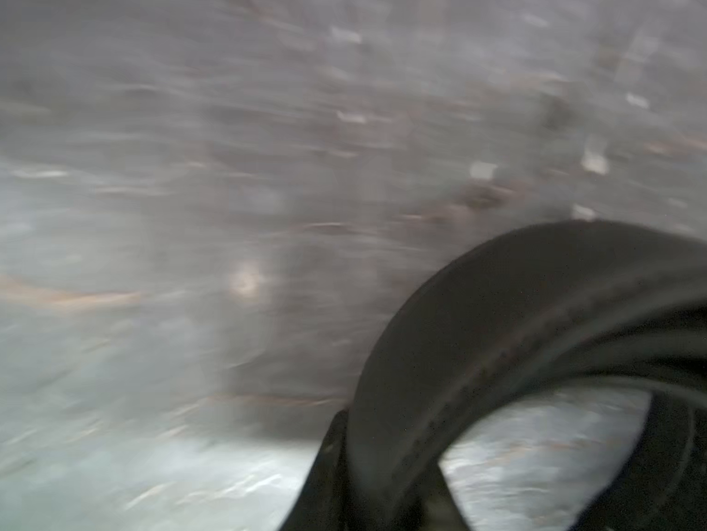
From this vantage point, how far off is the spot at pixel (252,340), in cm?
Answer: about 8.4 cm
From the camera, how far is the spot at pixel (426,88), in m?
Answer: about 0.065 m
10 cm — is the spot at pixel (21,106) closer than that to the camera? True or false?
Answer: true
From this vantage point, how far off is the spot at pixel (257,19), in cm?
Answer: about 6.2 cm
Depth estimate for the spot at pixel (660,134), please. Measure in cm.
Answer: about 6.7 cm
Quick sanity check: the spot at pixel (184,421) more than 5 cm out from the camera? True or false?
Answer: true
